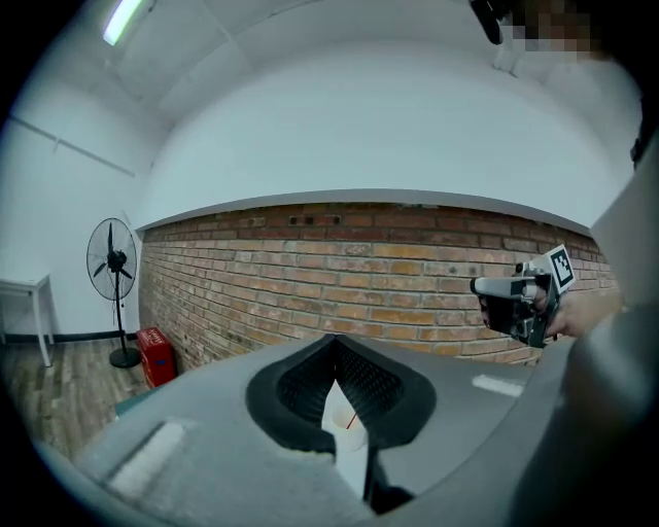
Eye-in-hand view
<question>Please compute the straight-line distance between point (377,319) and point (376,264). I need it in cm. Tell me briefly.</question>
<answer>Straight line: 20.1 cm.</answer>
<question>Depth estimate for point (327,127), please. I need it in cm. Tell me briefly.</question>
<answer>It's roughly 51.4 cm from the lens.</answer>
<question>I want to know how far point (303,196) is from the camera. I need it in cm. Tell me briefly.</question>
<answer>I'd say 53.3 cm.</answer>
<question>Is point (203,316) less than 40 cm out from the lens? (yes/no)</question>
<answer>no</answer>
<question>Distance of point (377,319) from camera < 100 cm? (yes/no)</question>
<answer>yes</answer>
